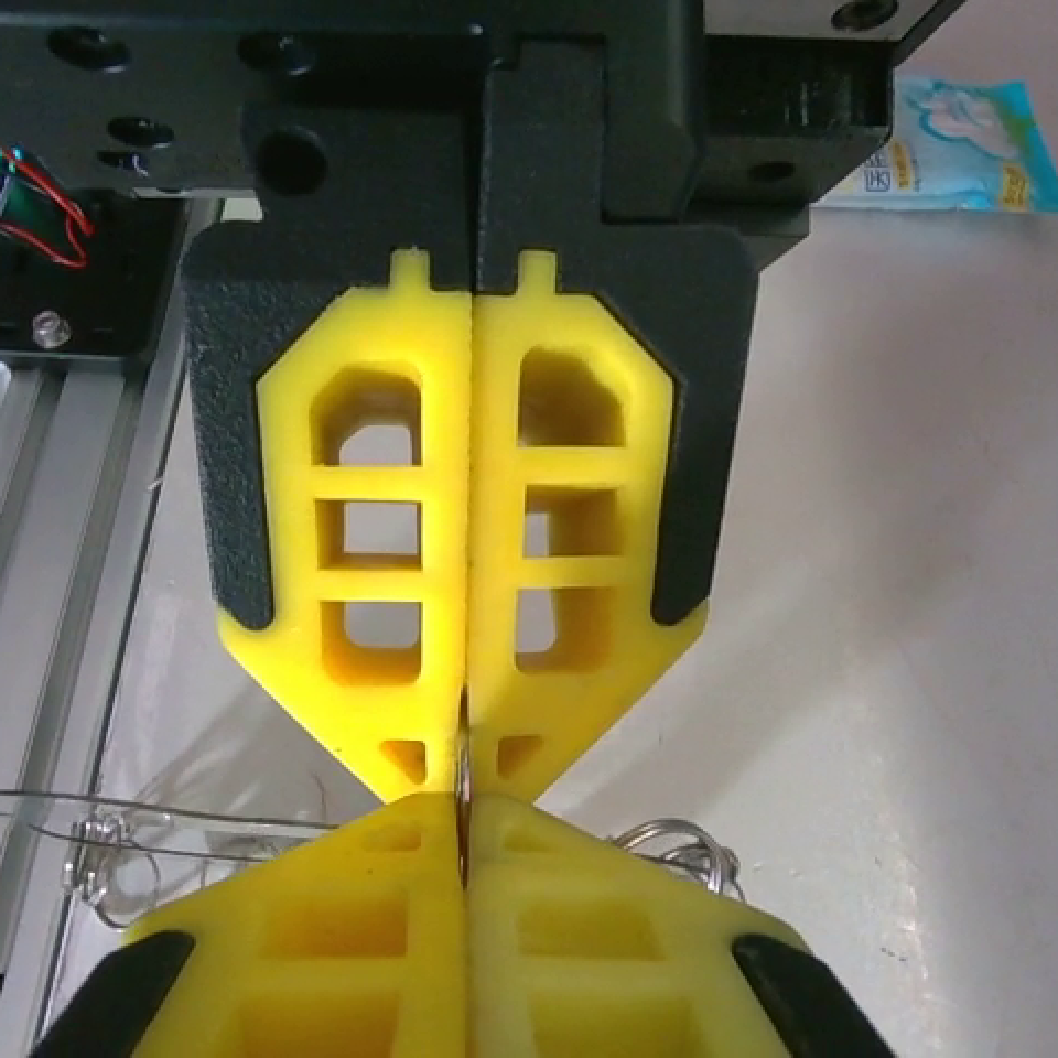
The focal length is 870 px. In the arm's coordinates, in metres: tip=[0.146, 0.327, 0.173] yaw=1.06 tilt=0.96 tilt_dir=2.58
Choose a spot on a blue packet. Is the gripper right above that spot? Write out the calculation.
Blue packet: at (968, 148)
Going straight down, the gripper lands at: (417, 930)
Offset right in the image ≈ 0.229 m
Offset up in the image ≈ 0.308 m
Image right, in the arm's axes = (cos(yaw), sin(yaw)) = (cos(1.06), sin(1.06)) = (0.489, 0.872)
Image up, in the arm's axes = (-sin(yaw), cos(yaw)) = (-0.872, 0.489)
Move = offset right × image right + offset up × image up = 0.229 × (0.489, 0.872) + 0.308 × (-0.872, 0.489) = (-0.157, 0.350) m
Target = tip + move = (0.146, 0.327) + (-0.157, 0.350) = (-0.011, 0.677) m
Length of the move = √((-0.157)² + 0.350²) = 0.384 m
Lined up (within 0.02 m)? 0.384 ≥ 0.02, so no
